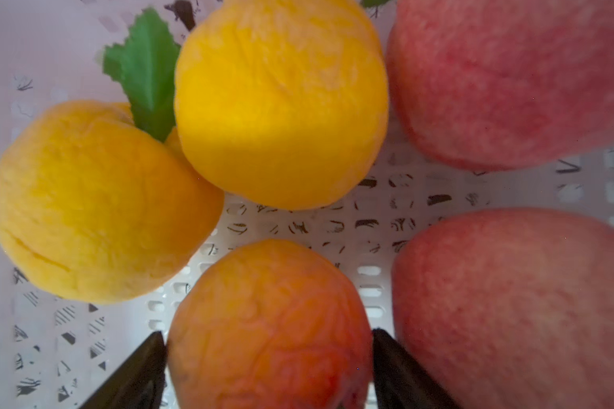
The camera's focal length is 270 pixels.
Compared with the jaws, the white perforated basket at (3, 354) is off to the left.
